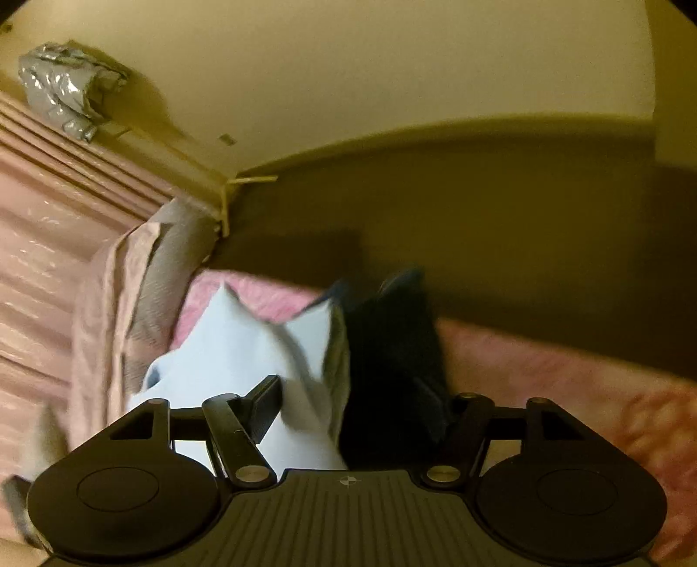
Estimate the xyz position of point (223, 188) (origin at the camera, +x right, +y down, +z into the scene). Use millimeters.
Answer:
(-771, -695, 1809)

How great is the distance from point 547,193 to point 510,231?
6.76 inches

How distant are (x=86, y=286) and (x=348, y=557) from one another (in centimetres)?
80.1

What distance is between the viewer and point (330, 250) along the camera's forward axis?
1219 mm

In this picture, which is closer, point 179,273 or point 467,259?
point 179,273

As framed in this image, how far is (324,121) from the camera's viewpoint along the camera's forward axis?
1.224 meters

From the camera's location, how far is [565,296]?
0.682m

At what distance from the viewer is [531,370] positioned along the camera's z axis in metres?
0.222

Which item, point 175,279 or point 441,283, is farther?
point 441,283

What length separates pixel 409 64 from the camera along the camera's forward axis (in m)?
0.820

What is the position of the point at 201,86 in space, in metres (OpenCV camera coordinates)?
(-0.652, -0.949, 1.096)

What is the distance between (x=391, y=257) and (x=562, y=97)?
0.785 metres

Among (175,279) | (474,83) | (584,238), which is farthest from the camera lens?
(474,83)

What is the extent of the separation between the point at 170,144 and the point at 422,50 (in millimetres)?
1424

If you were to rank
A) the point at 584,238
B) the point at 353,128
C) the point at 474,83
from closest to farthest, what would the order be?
the point at 584,238 < the point at 474,83 < the point at 353,128

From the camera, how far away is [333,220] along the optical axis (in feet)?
4.170

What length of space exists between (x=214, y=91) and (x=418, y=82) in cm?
88.5

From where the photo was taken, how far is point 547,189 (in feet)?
2.560

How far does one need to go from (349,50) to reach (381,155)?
48.4 cm

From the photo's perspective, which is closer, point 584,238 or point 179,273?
point 179,273

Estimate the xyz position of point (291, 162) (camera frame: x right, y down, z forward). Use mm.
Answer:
(-303, -735, 1593)

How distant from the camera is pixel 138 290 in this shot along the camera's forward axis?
0.506 m

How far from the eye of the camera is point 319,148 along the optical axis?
1421 millimetres
